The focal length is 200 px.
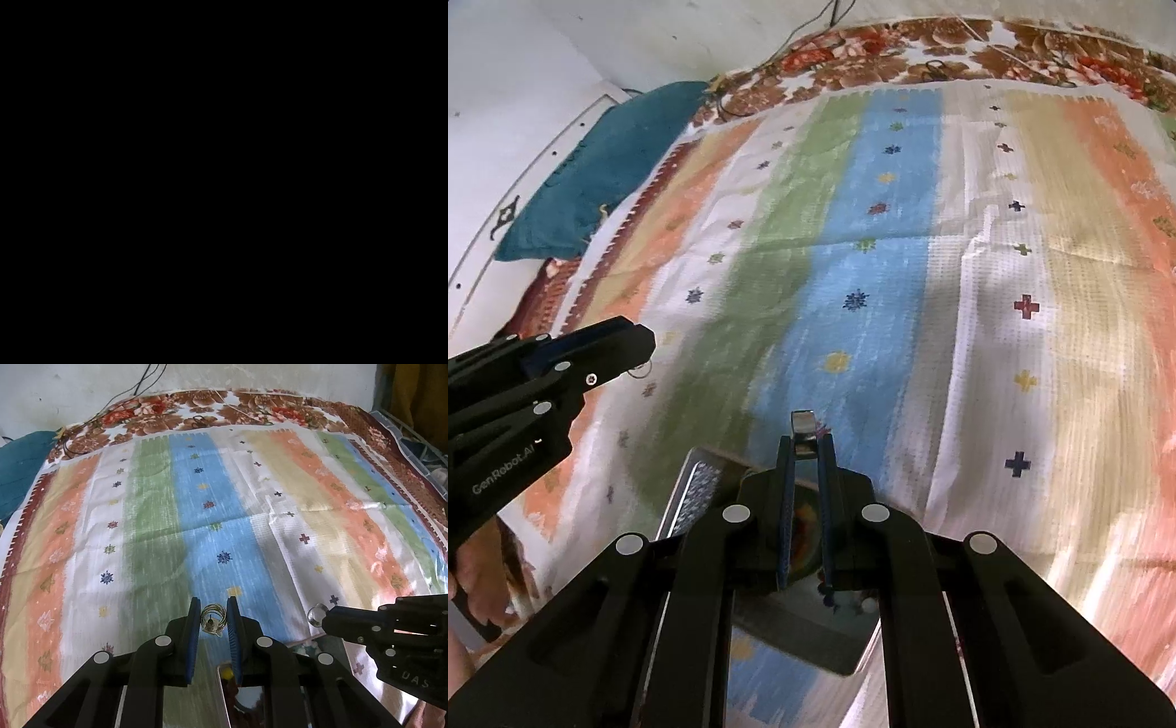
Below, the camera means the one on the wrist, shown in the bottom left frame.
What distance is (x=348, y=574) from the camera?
290 mm

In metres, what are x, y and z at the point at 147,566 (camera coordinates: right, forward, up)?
(-0.117, 0.290, -0.031)

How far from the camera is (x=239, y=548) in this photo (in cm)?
31.4

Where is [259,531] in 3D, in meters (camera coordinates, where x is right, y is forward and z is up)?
(0.059, 0.331, 0.024)

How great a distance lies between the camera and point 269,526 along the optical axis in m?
0.336

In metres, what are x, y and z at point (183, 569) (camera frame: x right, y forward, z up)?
(-0.060, 0.292, -0.034)

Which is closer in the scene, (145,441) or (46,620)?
(46,620)

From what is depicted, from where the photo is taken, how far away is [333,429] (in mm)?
661

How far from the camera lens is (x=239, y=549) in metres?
0.314

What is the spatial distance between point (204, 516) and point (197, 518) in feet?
0.041

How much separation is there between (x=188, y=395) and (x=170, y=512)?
24.84 inches

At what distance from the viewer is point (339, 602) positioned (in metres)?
0.259

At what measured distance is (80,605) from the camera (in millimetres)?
238

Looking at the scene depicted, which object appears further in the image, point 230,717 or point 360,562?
point 360,562

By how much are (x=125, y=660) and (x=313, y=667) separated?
2.93 inches

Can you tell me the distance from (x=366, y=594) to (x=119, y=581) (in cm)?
40.1

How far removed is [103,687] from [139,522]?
1.075 ft

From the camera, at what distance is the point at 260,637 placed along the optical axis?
83 mm

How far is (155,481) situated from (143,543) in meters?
0.164

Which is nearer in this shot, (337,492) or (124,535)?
(124,535)

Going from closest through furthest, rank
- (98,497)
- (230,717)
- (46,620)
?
(230,717), (46,620), (98,497)

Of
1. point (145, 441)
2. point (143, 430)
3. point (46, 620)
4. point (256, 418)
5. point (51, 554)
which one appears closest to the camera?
point (46, 620)

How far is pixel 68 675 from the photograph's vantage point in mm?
172
